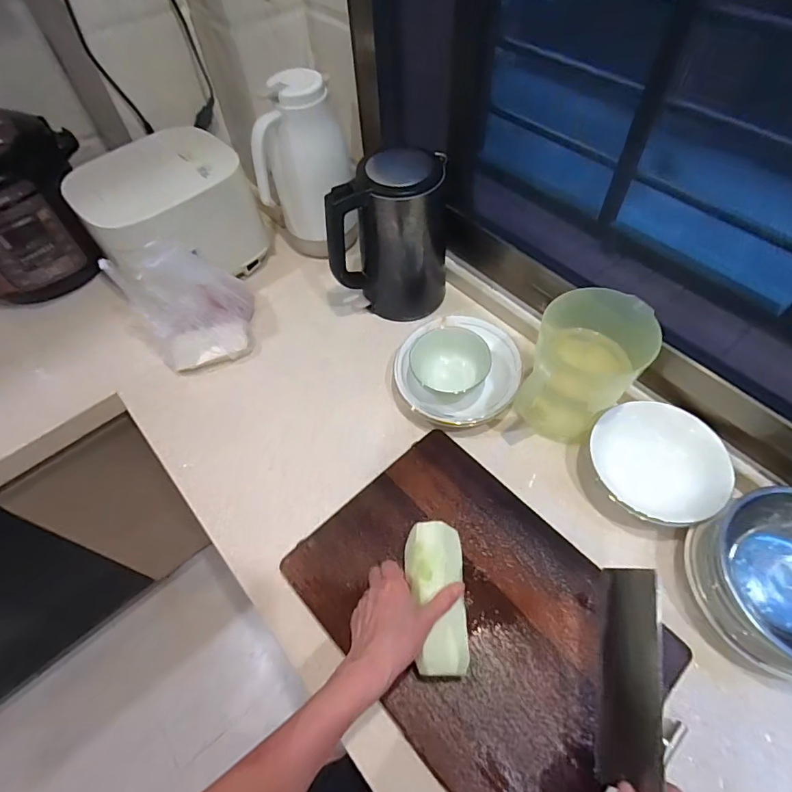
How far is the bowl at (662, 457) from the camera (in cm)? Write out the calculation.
Edge pixels: (591, 462), (732, 463)
Physical size ≈ 19.2 cm
Size in the image = √((732 - 591)² + (463 - 462)²) = 141 px
Focal length ≈ 460 px
Depth = focal length · physical size / size in the image = 460 · 19.2 / 141 = 62.6 cm
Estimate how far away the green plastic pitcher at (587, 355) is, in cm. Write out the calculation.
Edge pixels: (636, 296), (524, 422)
Physical size ≈ 22.7 cm
Size in the image = √((636 - 524)² + (422 - 296)²) = 169 px
Depth = focal length · physical size / size in the image = 460 · 22.7 / 169 = 61.8 cm
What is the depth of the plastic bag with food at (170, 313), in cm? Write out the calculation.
Edge pixels: (155, 244), (233, 360)
Physical size ≈ 22.6 cm
Size in the image = √((233 - 155)² + (360 - 244)²) = 140 px
Depth = focal length · physical size / size in the image = 460 · 22.6 / 140 = 74.3 cm
